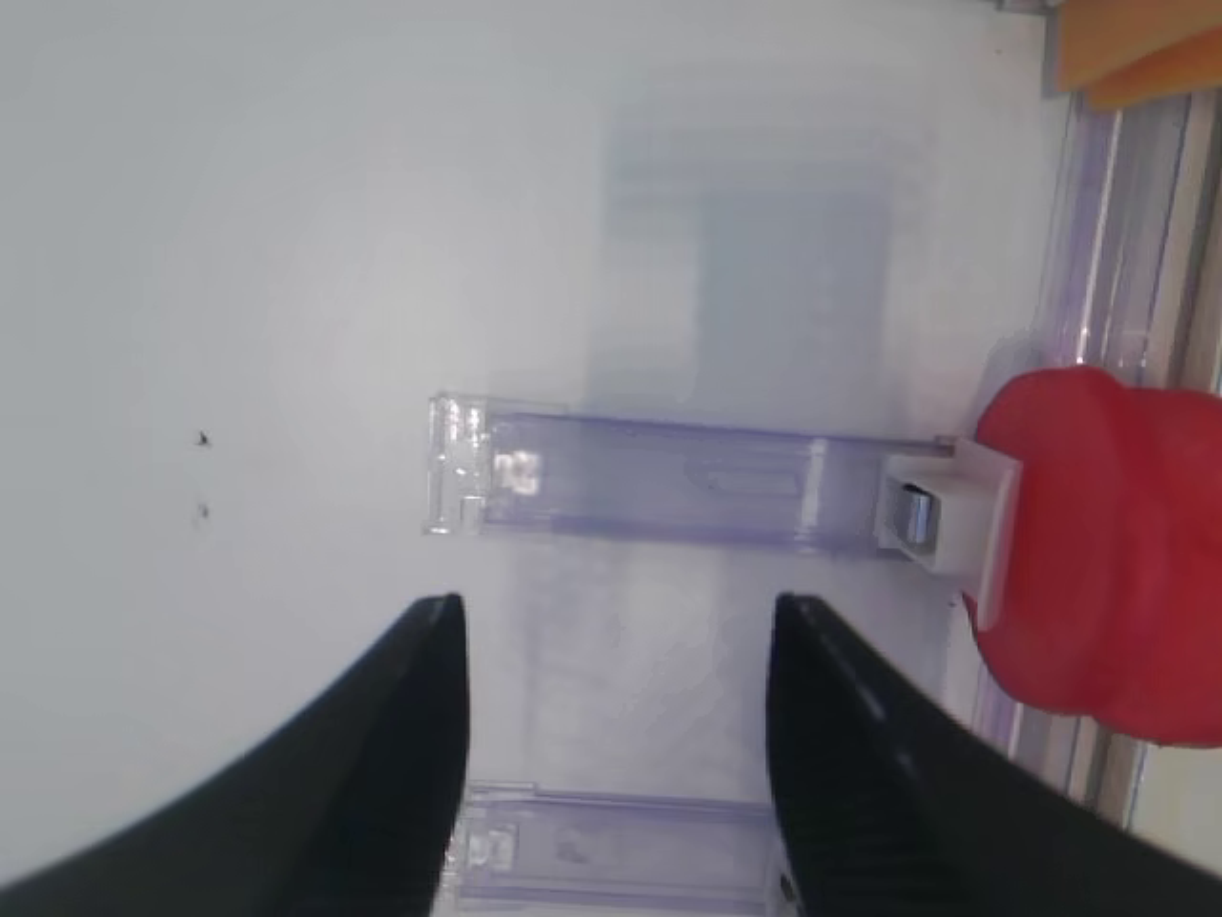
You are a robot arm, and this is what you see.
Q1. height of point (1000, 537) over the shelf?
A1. Around 4.7 cm

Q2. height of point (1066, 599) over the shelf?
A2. Around 7.0 cm

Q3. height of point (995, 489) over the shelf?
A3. Around 4.2 cm

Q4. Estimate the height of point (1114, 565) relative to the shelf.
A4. Around 8.1 cm

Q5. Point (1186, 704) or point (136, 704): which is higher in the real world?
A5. Point (1186, 704)

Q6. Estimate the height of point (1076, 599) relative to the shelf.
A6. Around 7.3 cm

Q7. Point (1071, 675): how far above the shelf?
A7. Around 7.4 cm

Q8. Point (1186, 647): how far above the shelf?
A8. Around 7.4 cm

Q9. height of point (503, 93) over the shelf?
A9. Around 0.0 cm

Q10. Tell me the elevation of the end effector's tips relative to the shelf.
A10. Around 14.4 cm

